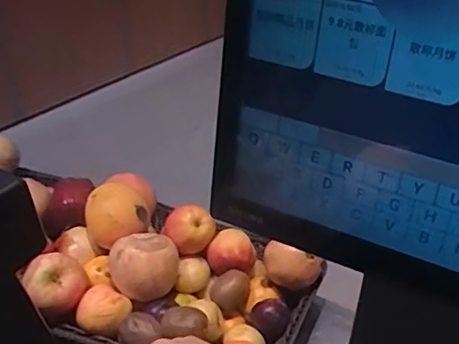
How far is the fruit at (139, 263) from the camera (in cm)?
74.9
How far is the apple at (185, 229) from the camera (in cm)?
80.7
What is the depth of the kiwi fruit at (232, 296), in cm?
77.4
